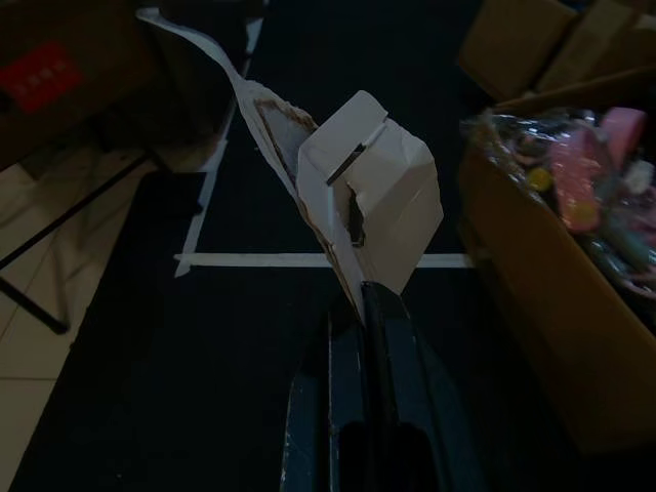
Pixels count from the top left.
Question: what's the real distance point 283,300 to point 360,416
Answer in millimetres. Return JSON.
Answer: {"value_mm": 847}

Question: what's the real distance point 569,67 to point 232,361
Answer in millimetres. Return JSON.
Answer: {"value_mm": 940}

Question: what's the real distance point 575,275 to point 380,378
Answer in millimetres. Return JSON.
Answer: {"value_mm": 573}

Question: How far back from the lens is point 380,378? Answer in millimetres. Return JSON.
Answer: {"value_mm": 72}

